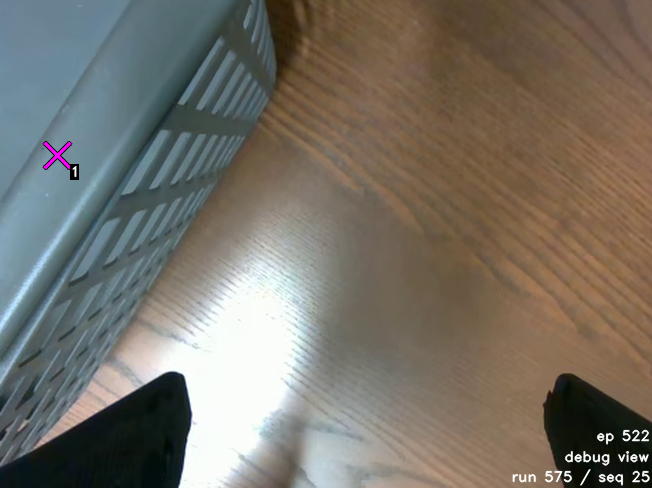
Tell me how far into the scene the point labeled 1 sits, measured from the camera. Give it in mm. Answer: Approx. 108 millimetres.
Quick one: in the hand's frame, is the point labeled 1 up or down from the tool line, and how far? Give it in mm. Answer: Up: 43 millimetres.
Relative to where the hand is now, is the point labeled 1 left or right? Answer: Left.
